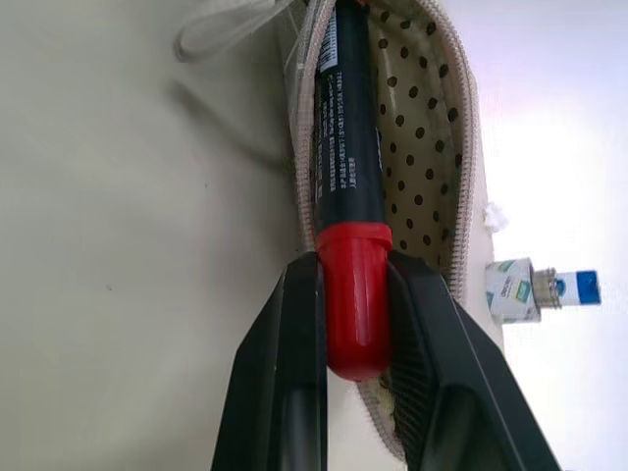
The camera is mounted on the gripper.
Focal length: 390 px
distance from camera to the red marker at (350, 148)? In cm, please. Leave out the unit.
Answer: 10.9
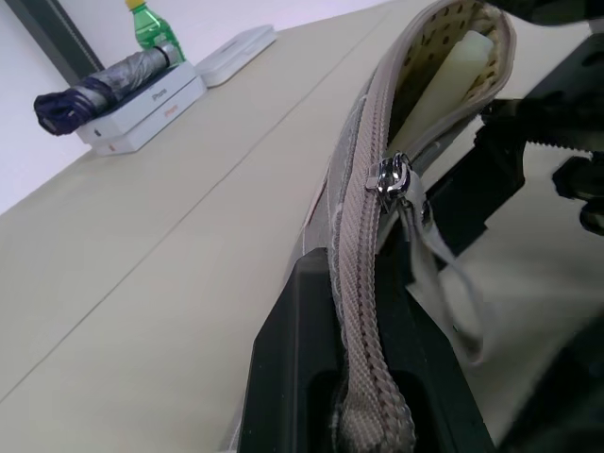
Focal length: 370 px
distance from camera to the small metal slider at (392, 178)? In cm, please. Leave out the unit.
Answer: 7.3
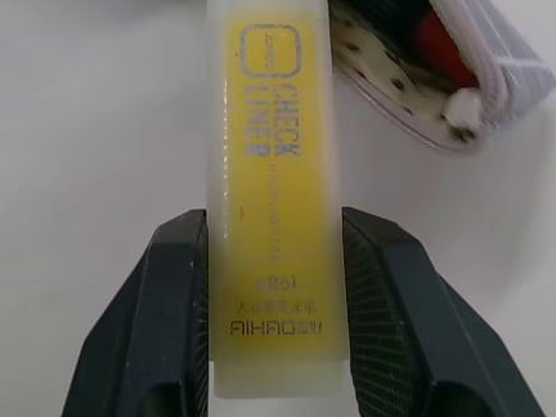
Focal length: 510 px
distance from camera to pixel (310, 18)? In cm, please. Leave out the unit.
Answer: 9.9
